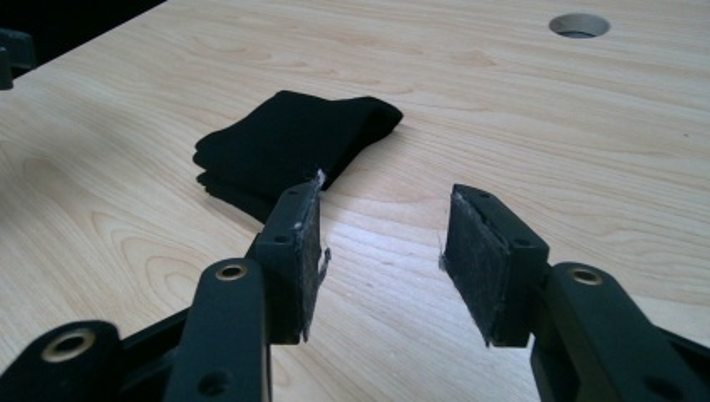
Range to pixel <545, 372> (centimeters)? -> 6.9
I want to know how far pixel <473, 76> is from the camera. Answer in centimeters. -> 30.4
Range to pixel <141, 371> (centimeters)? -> 6.2
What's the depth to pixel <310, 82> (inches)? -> 13.2
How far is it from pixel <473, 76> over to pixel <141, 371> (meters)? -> 0.308
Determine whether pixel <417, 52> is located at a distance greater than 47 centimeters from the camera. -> No
